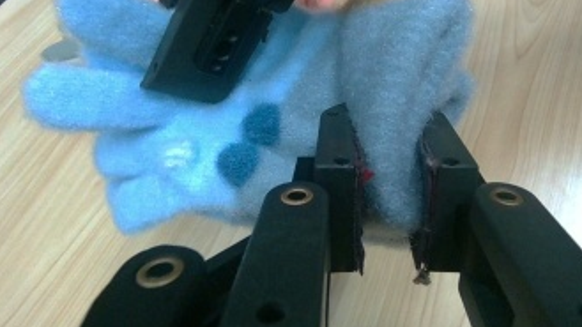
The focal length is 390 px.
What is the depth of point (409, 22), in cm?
8.5
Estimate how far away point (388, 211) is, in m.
0.081
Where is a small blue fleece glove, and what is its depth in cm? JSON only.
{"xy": [193, 156], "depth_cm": 11.6}
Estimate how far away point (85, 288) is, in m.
0.214
